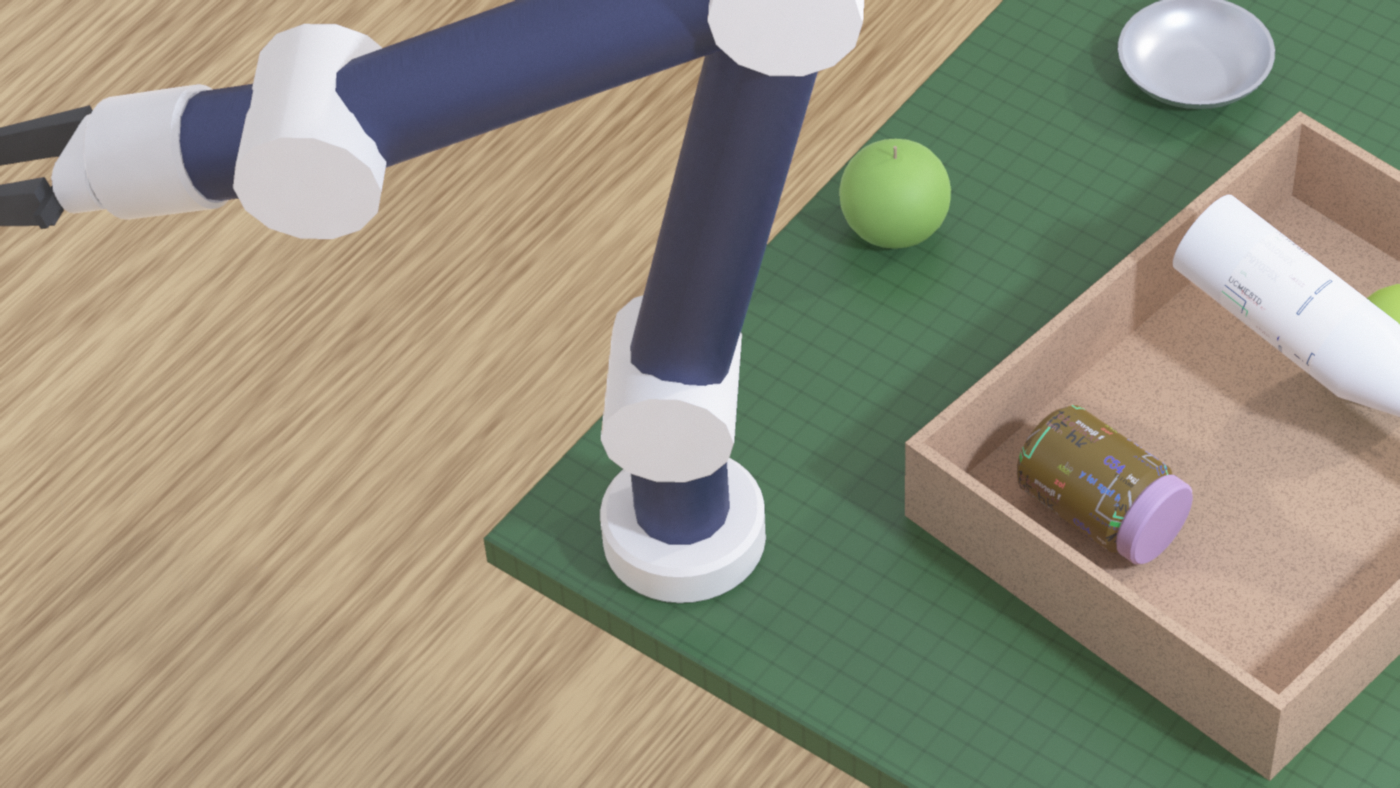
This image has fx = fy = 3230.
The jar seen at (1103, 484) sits 2.03 m from the camera.
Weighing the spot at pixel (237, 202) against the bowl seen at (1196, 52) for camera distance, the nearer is the bowl seen at (1196, 52).
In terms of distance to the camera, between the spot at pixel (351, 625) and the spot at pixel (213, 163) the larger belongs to the spot at pixel (351, 625).
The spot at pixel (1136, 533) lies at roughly 2.02 m from the camera.
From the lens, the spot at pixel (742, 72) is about 1.73 m away.
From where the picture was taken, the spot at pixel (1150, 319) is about 2.20 m away.
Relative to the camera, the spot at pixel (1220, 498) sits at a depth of 2.10 m.
